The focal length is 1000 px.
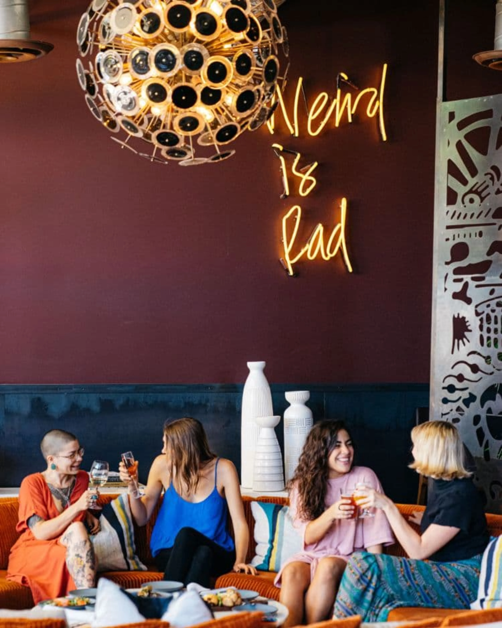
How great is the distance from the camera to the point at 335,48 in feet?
24.5

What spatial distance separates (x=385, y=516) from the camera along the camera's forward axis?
17.1ft

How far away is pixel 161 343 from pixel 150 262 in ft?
2.00

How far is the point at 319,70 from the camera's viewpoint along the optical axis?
746 cm

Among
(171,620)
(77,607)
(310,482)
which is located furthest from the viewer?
(310,482)

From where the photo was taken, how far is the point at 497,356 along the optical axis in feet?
19.6

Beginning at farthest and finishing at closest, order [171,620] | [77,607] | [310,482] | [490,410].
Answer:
[490,410], [310,482], [77,607], [171,620]

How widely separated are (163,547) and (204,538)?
267mm

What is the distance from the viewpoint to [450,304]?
19.8 feet

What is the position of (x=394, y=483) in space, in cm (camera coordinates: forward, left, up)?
(745, -107, -126)

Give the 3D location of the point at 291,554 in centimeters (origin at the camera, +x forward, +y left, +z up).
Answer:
(555, -23, -133)

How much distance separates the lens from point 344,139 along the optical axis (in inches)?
295

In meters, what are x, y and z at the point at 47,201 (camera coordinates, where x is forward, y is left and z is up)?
(7.40, 1.51, 0.83)

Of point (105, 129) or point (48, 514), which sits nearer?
point (48, 514)

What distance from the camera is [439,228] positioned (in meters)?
6.05

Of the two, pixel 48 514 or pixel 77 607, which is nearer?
pixel 77 607

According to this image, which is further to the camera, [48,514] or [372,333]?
[372,333]

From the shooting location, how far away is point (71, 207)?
292 inches

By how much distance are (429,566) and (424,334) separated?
9.47ft

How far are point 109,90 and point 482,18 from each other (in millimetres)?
4443

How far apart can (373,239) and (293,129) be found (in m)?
1.01

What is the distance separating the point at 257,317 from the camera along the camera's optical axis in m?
7.48

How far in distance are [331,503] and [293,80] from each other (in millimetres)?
3448
